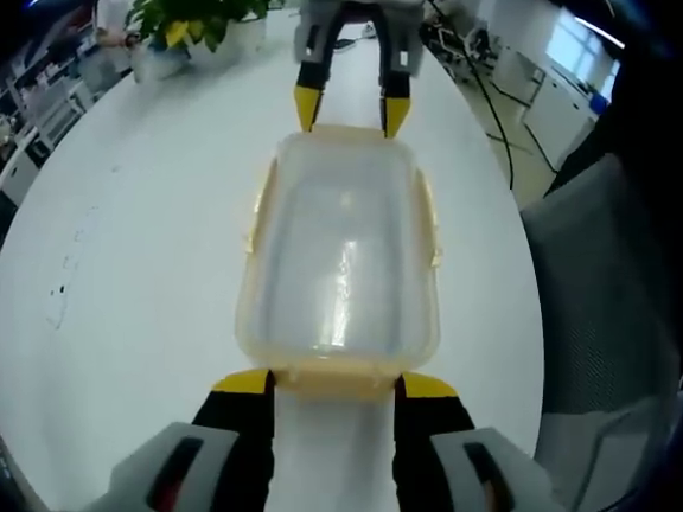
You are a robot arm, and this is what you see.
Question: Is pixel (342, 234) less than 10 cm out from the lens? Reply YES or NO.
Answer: NO

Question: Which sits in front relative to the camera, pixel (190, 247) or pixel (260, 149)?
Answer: pixel (190, 247)

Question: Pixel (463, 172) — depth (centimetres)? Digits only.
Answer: 28.2

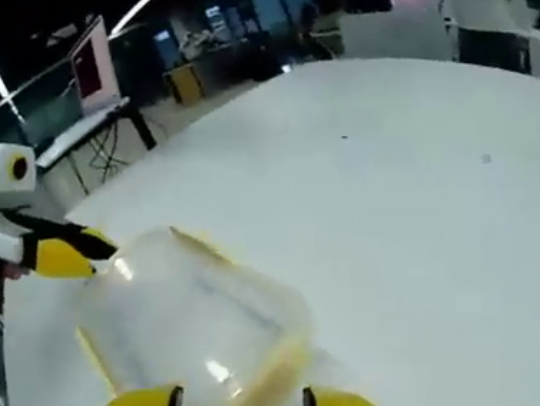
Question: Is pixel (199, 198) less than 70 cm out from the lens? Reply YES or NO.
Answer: YES

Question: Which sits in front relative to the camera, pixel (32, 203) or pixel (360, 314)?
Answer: pixel (360, 314)

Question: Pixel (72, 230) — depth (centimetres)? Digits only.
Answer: 24.3

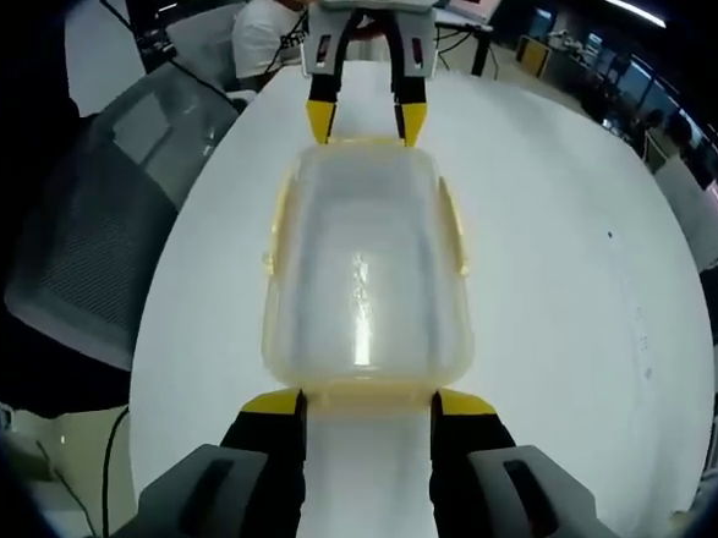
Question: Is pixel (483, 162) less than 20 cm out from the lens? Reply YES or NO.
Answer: NO

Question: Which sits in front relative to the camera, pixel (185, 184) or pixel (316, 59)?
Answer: pixel (316, 59)

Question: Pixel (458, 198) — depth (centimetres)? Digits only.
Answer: 25.7

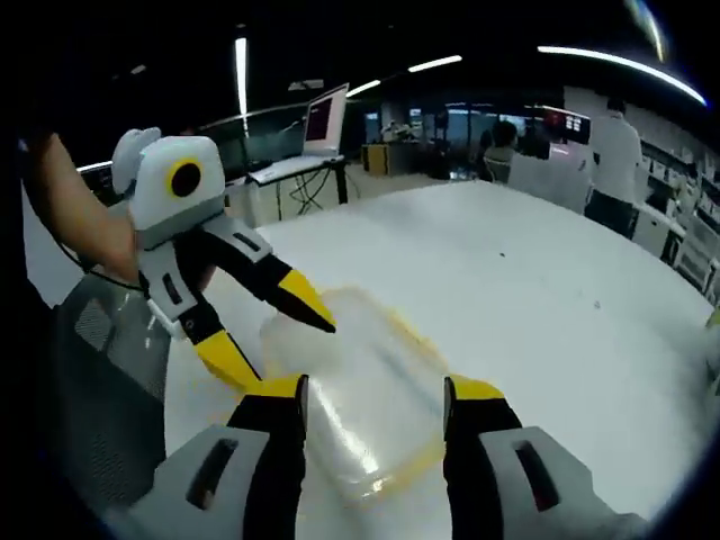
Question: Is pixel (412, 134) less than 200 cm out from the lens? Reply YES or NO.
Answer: NO

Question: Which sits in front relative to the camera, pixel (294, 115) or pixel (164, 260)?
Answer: pixel (164, 260)

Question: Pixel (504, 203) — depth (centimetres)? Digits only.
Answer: 68.3

